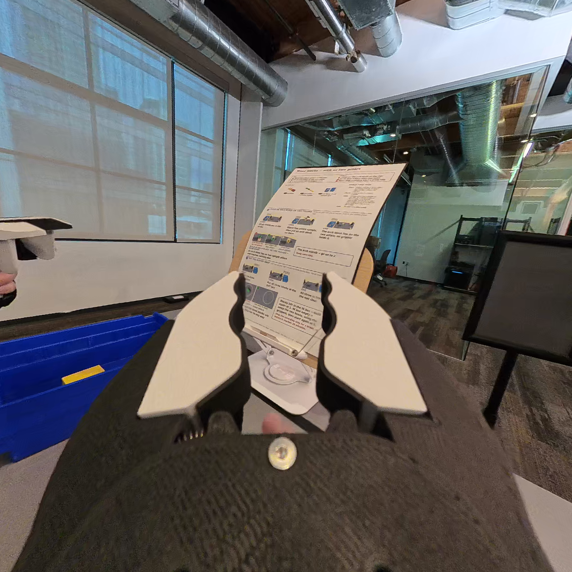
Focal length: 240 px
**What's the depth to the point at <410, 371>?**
Roughly 7.2 cm from the viewpoint.

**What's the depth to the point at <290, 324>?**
Roughly 46.1 cm from the viewpoint.

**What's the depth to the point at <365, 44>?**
Roughly 242.2 cm from the viewpoint.

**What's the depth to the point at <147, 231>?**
Roughly 291.8 cm from the viewpoint.

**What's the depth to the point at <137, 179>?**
Roughly 273.3 cm from the viewpoint.

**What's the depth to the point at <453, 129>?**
Roughly 400.0 cm from the viewpoint.

